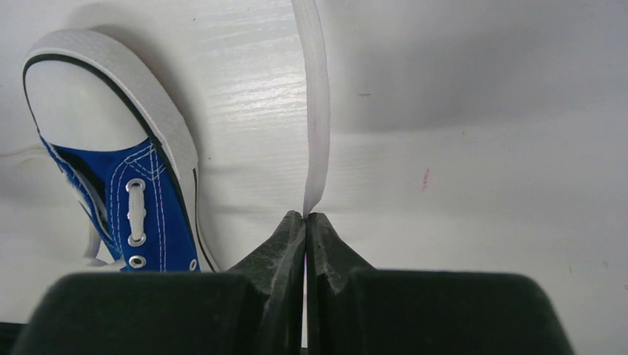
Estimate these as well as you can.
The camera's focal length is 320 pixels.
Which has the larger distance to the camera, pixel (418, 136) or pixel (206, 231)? pixel (206, 231)
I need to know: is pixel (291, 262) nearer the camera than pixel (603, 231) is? Yes.
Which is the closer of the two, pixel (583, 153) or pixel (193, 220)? pixel (583, 153)
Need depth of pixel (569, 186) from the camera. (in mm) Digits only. 186
